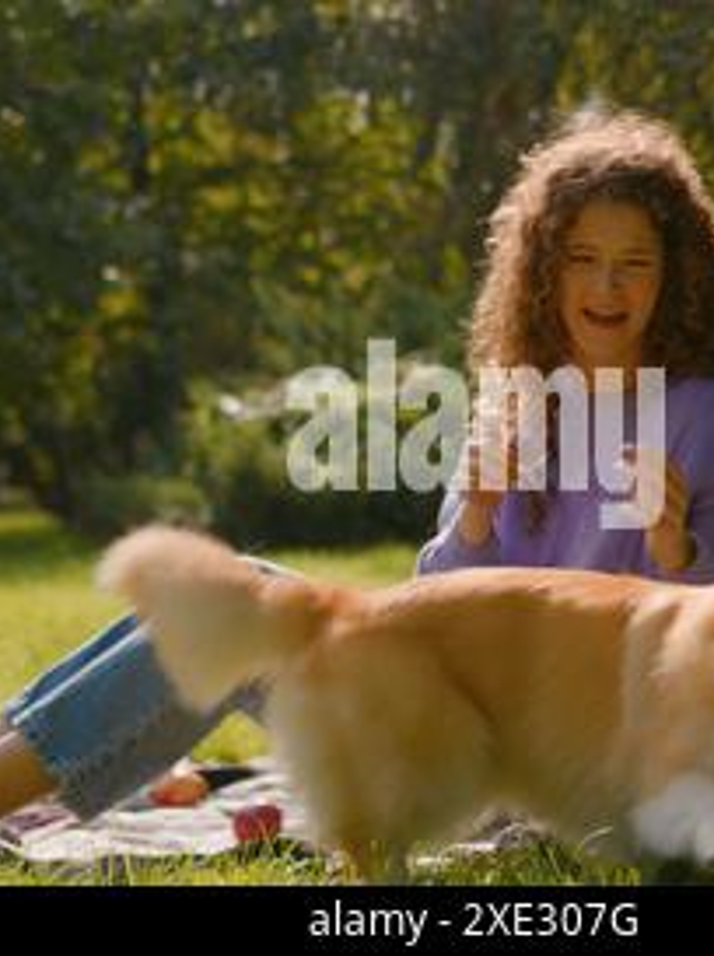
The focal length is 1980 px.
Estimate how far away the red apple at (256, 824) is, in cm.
447.7
